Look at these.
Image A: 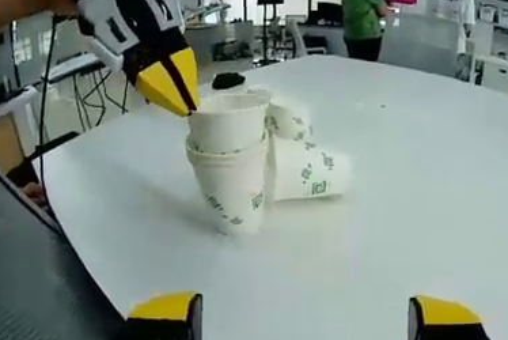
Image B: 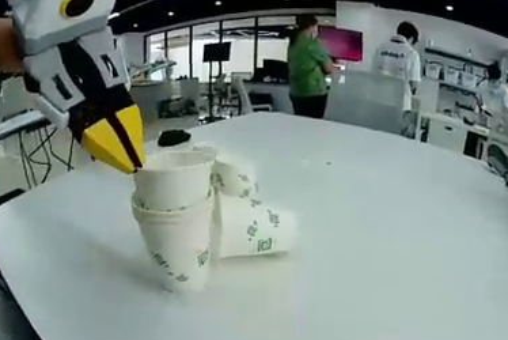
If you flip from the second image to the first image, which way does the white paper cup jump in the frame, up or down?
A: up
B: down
A
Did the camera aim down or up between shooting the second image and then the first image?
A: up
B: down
B
